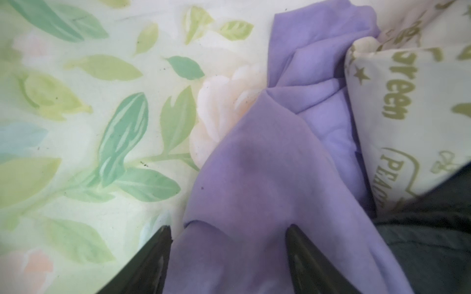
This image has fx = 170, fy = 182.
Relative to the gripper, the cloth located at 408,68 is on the right.
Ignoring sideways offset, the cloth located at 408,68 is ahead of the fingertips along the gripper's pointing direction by 3 centimetres.
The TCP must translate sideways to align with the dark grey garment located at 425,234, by 12 centimetres to the right.
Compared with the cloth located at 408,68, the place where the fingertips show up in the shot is lower.
